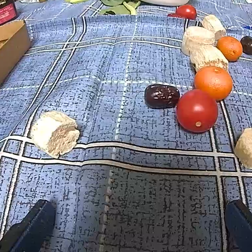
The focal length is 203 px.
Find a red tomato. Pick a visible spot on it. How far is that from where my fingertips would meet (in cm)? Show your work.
Where the fingertips would meet: pixel (139, 194), depth ≈ 13.1 cm
Red tomato: pixel (196, 111), depth ≈ 12.7 cm
Ahead = object depth - fingertip depth = 12.7 - 13.1 = -0.4 cm
Right of the fingertips ≈ 3.7 cm
Down from the fingertips ≈ -5.4 cm
Distance = sqrt(ahead^2 + right^2 + down^2) = sqrt((-0.4)^2 + 3.7^2 + (-5.4)^2) = 6.6 cm
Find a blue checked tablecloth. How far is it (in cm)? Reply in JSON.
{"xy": [92, 68], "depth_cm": 18.6}
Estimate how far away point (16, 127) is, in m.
0.14
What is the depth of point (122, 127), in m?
0.14
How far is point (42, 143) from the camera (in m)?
0.12
